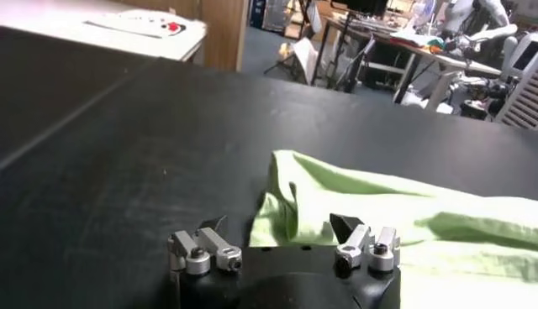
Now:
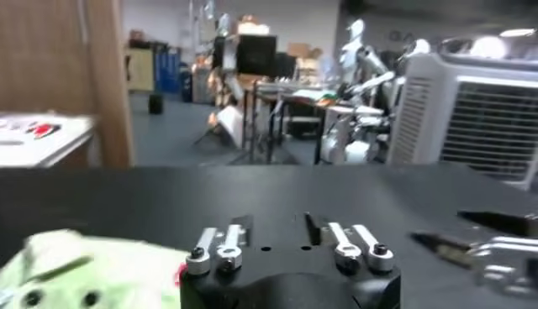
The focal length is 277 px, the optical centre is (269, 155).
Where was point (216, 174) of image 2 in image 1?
[360, 103]
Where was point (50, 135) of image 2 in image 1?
[179, 34]
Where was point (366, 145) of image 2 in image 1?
[450, 109]
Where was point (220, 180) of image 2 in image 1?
[368, 110]
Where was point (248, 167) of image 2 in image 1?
[389, 103]
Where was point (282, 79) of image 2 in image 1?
[368, 17]
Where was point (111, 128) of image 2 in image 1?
[220, 38]
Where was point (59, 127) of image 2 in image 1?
[184, 27]
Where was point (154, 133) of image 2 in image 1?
hidden
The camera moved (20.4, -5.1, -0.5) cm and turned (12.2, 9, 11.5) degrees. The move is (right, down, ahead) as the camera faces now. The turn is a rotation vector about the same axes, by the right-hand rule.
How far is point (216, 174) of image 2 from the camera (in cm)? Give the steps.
In image 1: (360, 103)
Lens distortion: small
Corrected for the turn = (360, 103) rotated by (-12.2, -9, -11.5) degrees = (307, 151)
Parallax in x = 307 − 216 = 91 px
Pixels from centre = 307 − 269 = 38 px
Depth = (focal length × move right − pixels from centre × move ahead) / parallax = (277 × 20.4 − 38 × (-0.5)) / 91 = (5650.8 − (-19)) / 91 = 5669.8 / 91 = 62.3 cm
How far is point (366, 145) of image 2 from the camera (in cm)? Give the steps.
In image 1: (450, 109)
Lens distortion: small
Corrected for the turn = (450, 109) rotated by (-12.2, -9, -11.5) degrees = (385, 142)
Parallax in x = 385 − 366 = 19 px
Pixels from centre = 385 − 269 = 116 px
Depth = (focal length × move right − pixels from centre × move ahead) / parallax = (277 × 20.4 − 116 × (-0.5)) / 19 = (5650.8 − (-58)) / 19 = 5708.8 / 19 = 300.5 cm
